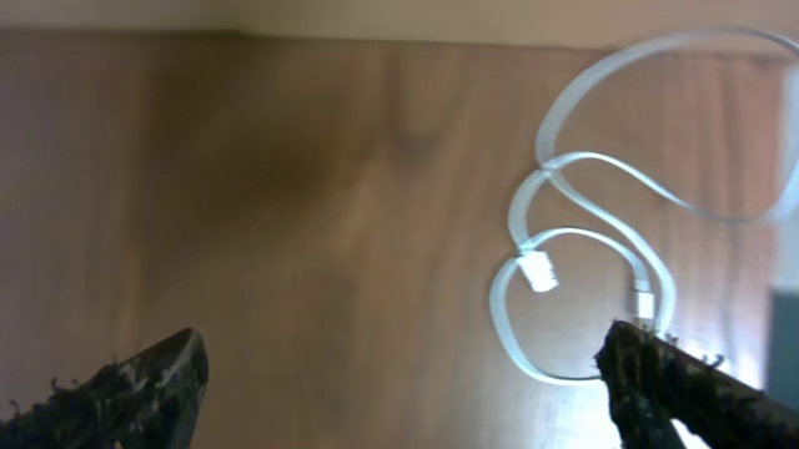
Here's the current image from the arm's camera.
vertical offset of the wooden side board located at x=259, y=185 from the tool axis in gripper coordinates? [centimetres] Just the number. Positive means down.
3.3
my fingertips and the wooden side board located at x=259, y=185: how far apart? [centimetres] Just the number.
25.1
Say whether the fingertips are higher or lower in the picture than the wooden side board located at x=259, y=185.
lower
